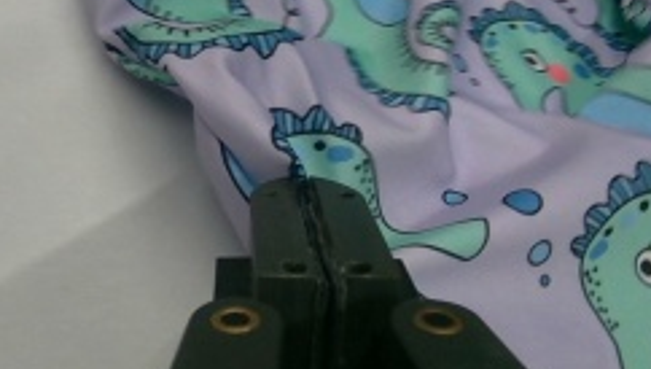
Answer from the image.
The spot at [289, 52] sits 5 in from the camera.
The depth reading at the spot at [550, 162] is 6 in.
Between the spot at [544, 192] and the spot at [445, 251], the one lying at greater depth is the spot at [544, 192].
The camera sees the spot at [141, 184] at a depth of 5 in.
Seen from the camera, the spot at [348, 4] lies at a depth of 7 in.
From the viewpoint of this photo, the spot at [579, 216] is 6 in away.
